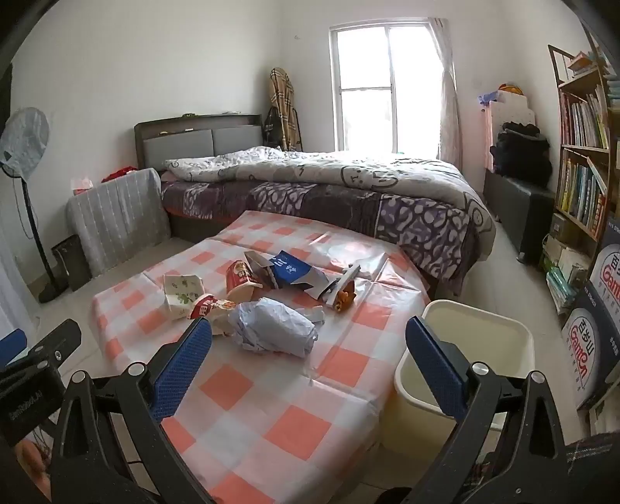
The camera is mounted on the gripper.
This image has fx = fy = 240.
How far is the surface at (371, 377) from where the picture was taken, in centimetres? 26.7 centimetres
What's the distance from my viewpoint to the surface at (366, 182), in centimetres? 74.7 centimetres
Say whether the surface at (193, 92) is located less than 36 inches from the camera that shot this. no
